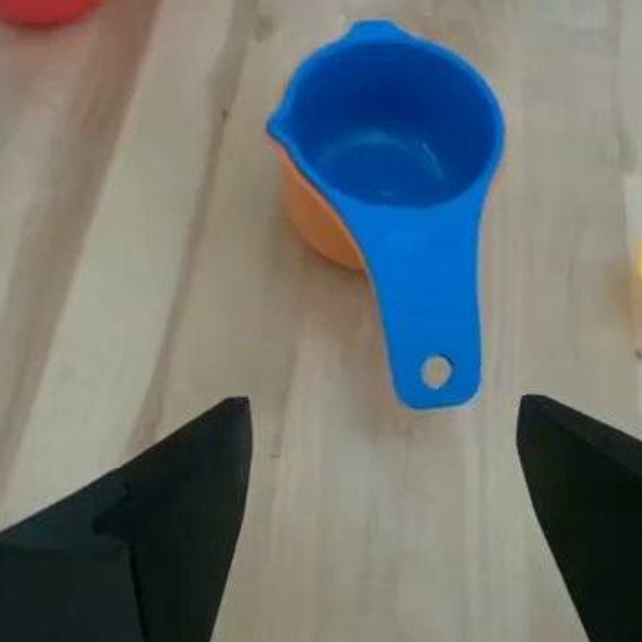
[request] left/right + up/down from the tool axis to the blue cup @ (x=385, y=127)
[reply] 0.015 m right; 0.045 m up
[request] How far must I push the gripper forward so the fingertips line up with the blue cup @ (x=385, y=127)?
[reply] 0.168 m
